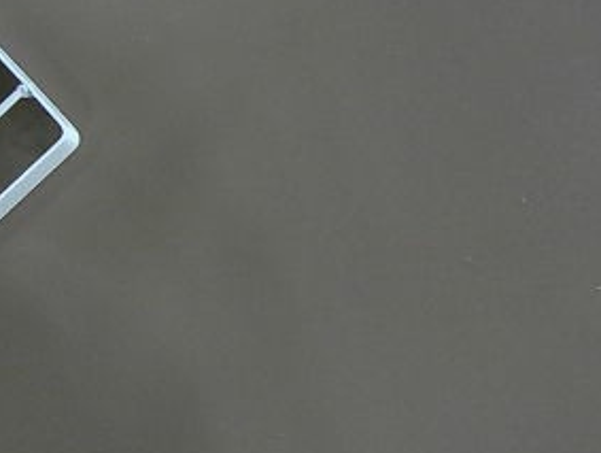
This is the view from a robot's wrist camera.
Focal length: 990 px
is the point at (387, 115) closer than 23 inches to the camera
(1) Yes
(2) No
(1) Yes
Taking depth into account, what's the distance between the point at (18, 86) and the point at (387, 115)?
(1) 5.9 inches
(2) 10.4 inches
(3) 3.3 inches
(1) 5.9 inches
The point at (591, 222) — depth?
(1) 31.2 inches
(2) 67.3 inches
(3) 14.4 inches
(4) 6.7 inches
(3) 14.4 inches
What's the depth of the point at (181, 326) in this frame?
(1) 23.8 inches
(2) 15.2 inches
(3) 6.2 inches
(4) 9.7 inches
(2) 15.2 inches
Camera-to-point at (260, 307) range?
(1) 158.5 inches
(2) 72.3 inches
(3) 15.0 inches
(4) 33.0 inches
(3) 15.0 inches
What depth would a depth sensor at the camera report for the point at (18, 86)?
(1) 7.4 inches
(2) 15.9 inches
(2) 15.9 inches
